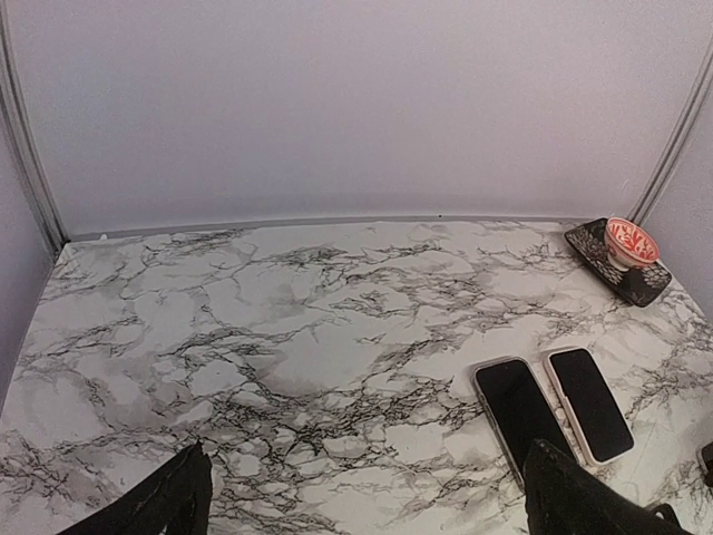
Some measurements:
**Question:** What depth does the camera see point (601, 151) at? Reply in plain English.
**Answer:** From the viewpoint of this photo, point (601, 151) is 603 mm away.

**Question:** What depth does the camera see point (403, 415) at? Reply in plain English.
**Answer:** From the viewpoint of this photo, point (403, 415) is 349 mm away.

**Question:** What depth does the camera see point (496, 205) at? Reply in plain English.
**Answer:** From the viewpoint of this photo, point (496, 205) is 647 mm away.

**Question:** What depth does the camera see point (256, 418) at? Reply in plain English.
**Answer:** From the viewpoint of this photo, point (256, 418) is 327 mm away.

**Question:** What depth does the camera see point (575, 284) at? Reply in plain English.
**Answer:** From the viewpoint of this photo, point (575, 284) is 530 mm away.

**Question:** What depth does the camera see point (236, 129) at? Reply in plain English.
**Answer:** From the viewpoint of this photo, point (236, 129) is 458 mm away.

